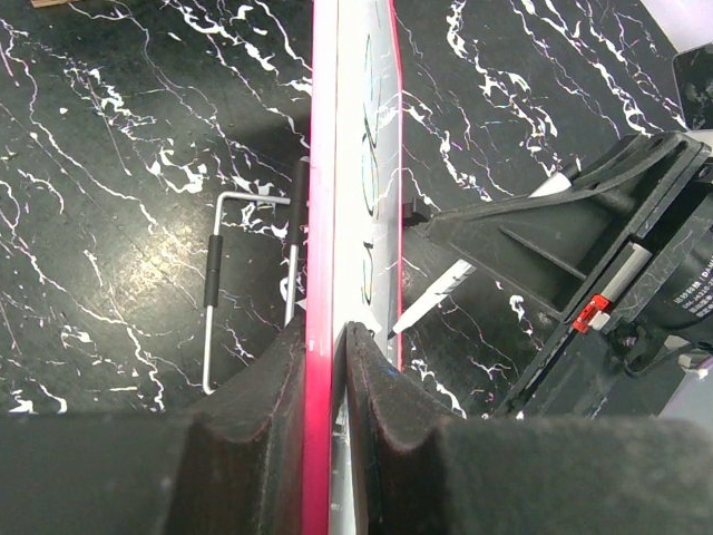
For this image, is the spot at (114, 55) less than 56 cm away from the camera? Yes.
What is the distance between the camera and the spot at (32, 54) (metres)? ~0.329 m.
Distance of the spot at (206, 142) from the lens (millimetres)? ~366 mm.
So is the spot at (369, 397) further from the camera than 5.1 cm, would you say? Yes.
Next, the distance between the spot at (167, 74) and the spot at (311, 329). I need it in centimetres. ~32.6 cm.
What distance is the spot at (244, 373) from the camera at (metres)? ~0.097 m.
